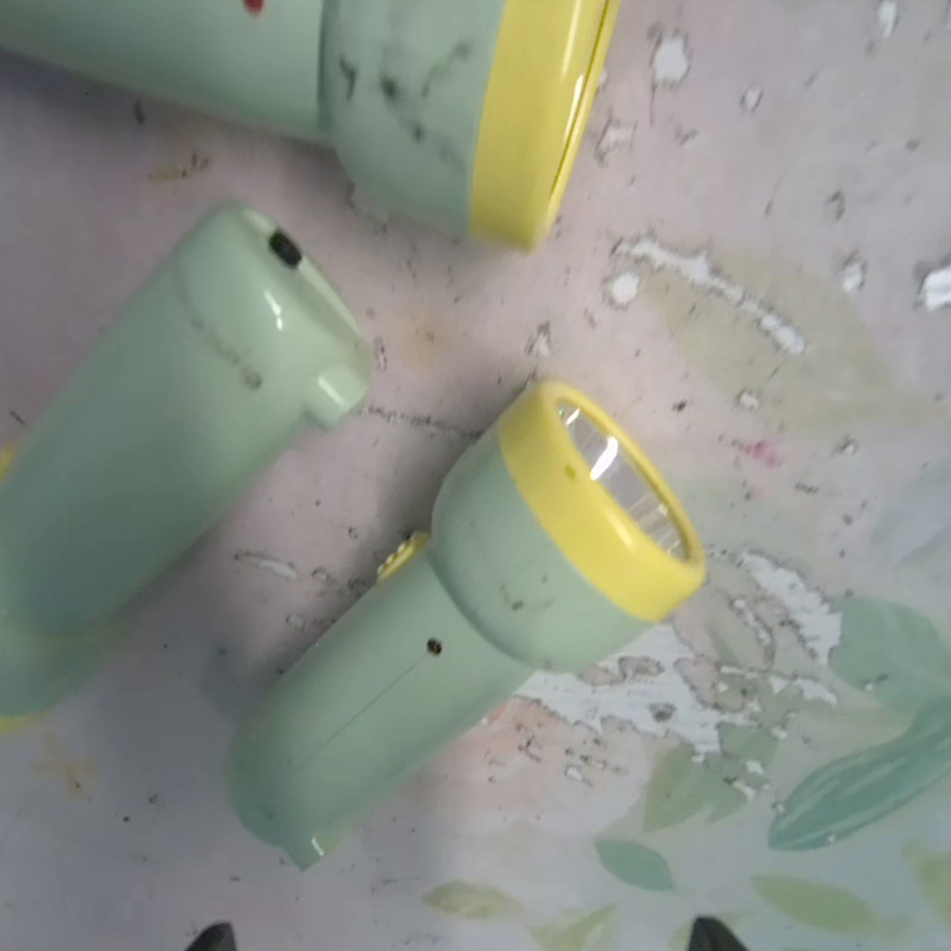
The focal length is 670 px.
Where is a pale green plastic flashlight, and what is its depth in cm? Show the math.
Location: (226, 364)
Opposite edges: (40, 417), (179, 556)
Apparent size = sqrt((179 - 40)**2 + (556 - 417)**2) = 197 px
Real size ~ 3.6 cm
Distance from the camera = focal length * real size / apparent size = 670 * 3.6 / 197 = 12.2 cm
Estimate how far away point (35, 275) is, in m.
0.15
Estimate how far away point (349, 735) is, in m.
0.14
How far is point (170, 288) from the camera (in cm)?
11.4
